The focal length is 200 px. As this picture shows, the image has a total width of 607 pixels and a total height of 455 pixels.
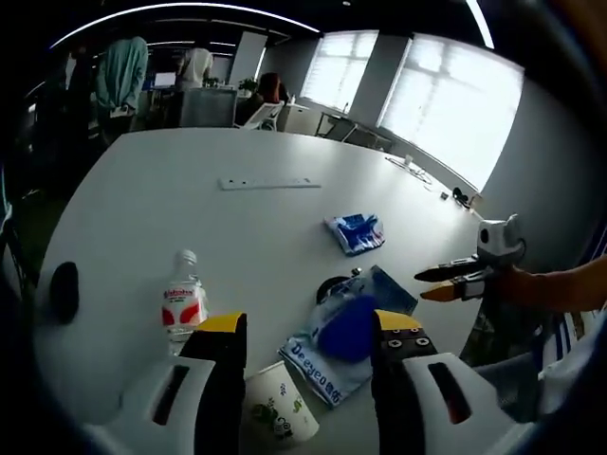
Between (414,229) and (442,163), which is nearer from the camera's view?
(414,229)

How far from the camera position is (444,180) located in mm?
1959

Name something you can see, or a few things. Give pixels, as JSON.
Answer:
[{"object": "paper cup", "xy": [277, 409]}]

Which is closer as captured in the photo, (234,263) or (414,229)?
(234,263)

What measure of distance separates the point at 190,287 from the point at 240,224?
0.636 ft

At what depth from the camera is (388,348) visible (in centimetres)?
6.7

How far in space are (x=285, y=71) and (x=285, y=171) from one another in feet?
17.259

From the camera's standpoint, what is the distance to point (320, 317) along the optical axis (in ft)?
0.763

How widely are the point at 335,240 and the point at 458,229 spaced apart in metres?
0.731

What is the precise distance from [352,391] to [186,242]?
0.326 metres

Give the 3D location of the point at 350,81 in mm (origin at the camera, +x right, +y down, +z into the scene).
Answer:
(733, -2551, 2806)

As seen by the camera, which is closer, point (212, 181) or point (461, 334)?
point (461, 334)

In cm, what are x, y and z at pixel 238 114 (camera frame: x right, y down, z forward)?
(-72.1, -115.2, 173.1)

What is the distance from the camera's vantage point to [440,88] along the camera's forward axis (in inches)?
65.78

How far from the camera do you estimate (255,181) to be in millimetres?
502

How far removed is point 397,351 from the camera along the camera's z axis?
64 millimetres

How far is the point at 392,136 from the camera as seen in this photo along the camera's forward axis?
2419 millimetres

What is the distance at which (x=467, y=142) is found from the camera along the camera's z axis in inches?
63.91
